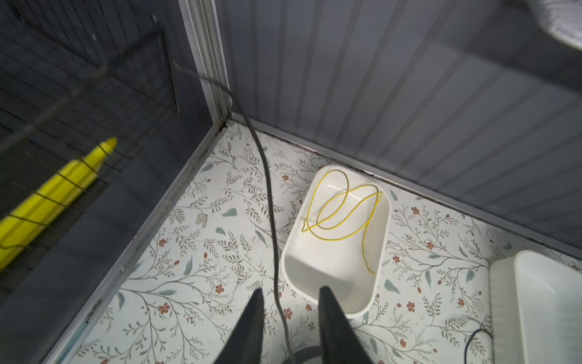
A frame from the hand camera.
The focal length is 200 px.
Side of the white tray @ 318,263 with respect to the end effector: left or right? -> right
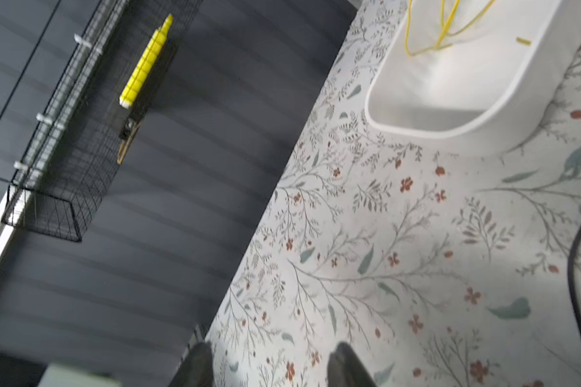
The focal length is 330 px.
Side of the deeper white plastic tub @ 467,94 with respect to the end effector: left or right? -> right
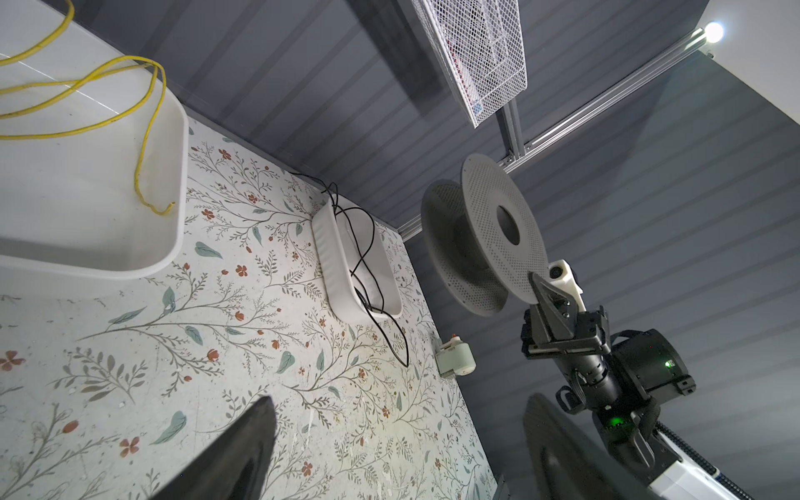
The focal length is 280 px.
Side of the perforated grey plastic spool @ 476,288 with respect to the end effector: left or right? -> right
